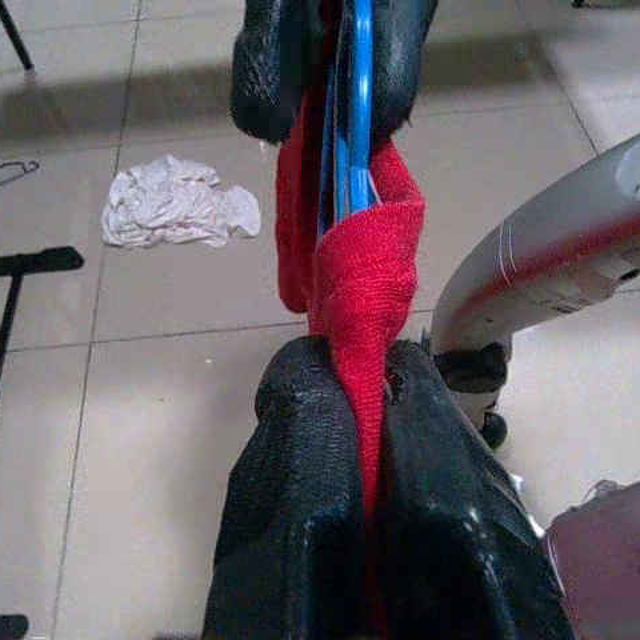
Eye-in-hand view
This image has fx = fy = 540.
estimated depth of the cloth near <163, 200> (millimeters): 1192
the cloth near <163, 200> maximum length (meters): 0.338
